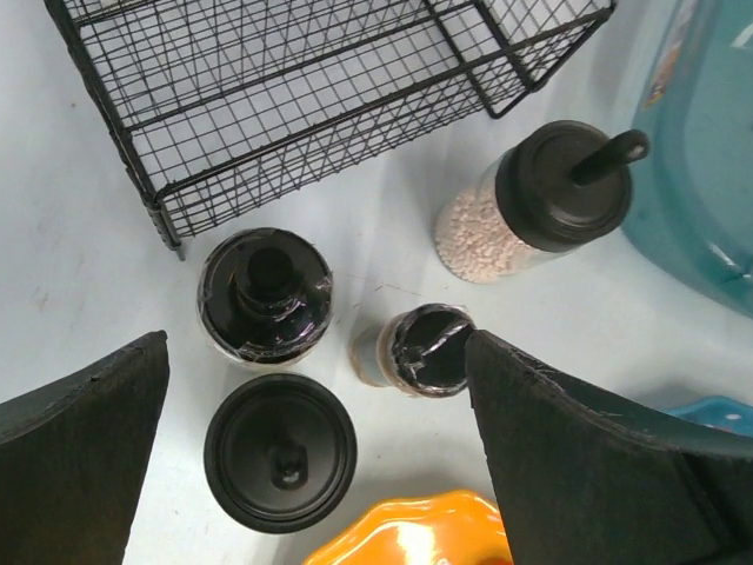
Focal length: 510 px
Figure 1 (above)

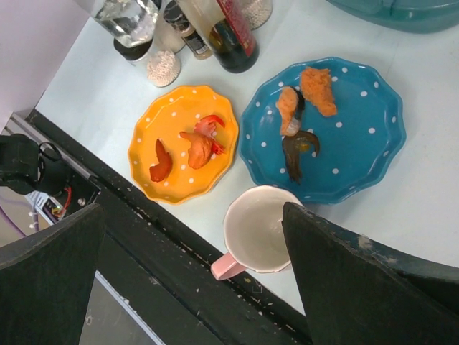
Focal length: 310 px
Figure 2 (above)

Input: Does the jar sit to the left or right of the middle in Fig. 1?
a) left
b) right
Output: b)
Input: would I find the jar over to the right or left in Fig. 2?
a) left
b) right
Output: a)
